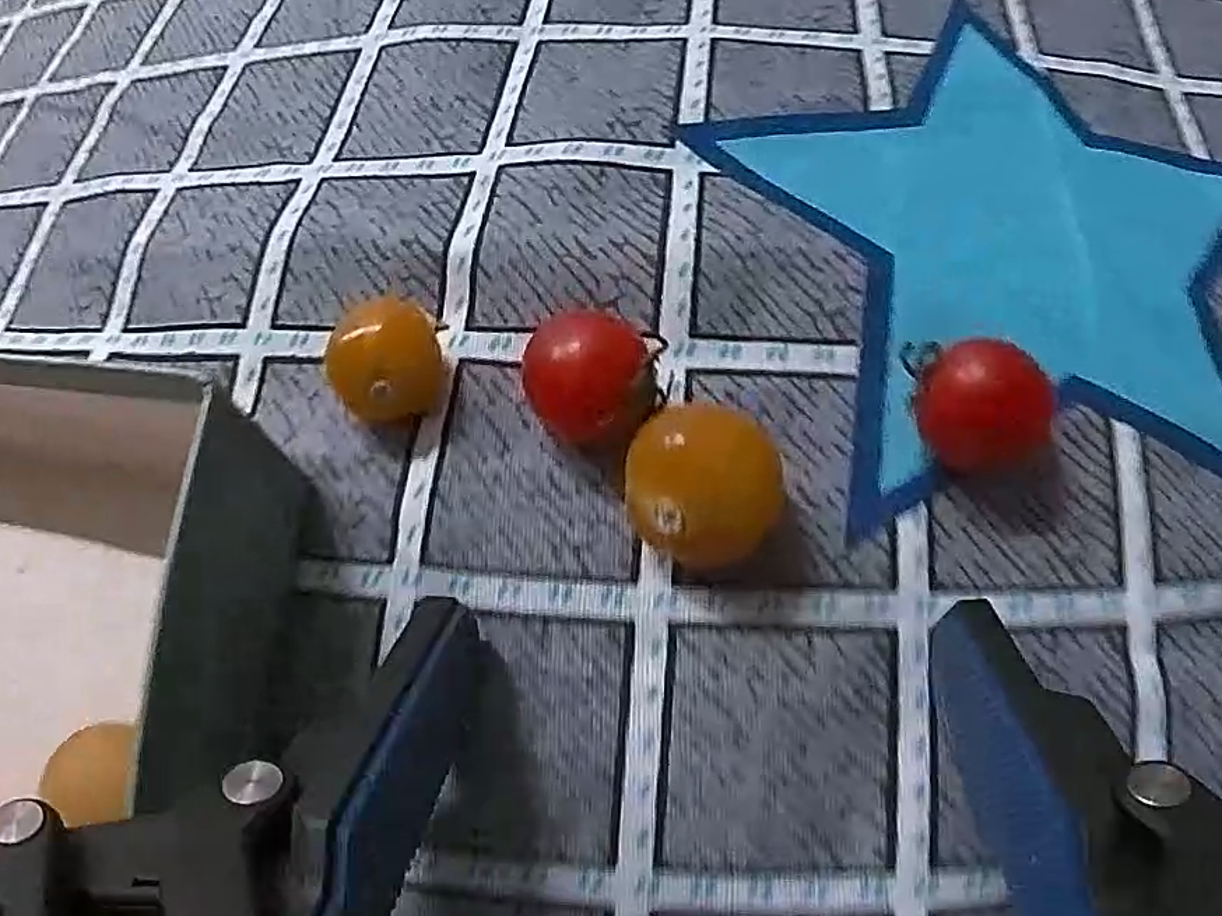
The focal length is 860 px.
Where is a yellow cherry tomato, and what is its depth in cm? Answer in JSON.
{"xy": [386, 362], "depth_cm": 13.0}
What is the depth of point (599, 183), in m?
0.16
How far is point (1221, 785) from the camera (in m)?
0.11
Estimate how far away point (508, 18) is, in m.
0.19
